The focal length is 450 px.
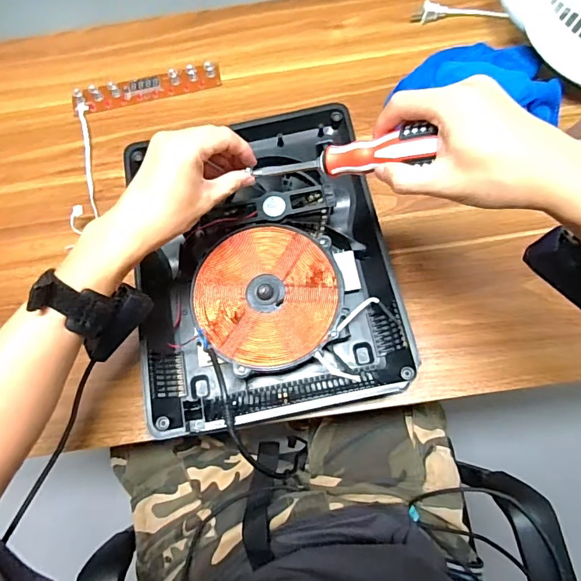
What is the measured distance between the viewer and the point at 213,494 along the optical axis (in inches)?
24.37

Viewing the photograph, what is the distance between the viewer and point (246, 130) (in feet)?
1.797

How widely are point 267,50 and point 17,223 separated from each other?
1.372 feet

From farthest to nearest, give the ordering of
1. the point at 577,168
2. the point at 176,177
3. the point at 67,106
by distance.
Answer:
1. the point at 67,106
2. the point at 176,177
3. the point at 577,168

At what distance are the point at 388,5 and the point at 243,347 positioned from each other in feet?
1.764

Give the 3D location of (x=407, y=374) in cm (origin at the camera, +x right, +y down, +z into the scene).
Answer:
(11.4, 8.2, 44.1)

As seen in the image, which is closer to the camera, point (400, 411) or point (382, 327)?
point (382, 327)

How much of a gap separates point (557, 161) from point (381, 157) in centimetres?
11.7

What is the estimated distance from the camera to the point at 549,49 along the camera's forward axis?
1.847 feet

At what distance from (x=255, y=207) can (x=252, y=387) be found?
0.201m

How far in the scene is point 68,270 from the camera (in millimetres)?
360

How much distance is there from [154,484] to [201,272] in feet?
1.067

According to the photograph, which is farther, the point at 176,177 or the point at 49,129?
the point at 49,129

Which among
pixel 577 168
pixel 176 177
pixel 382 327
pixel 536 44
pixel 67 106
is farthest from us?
pixel 67 106

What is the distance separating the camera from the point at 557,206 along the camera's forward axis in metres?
0.279

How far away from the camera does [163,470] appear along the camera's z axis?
616mm

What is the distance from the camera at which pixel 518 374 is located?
49.1 cm

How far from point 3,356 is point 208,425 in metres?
0.187

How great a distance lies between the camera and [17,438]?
12.84 inches

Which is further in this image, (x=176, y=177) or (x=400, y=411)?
(x=400, y=411)

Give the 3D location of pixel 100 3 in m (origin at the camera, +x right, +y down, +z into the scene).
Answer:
(-0.911, -1.377, 2.164)

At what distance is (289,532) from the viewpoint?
0.580 m

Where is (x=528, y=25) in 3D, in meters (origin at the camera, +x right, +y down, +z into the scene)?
(0.302, -0.336, 0.571)
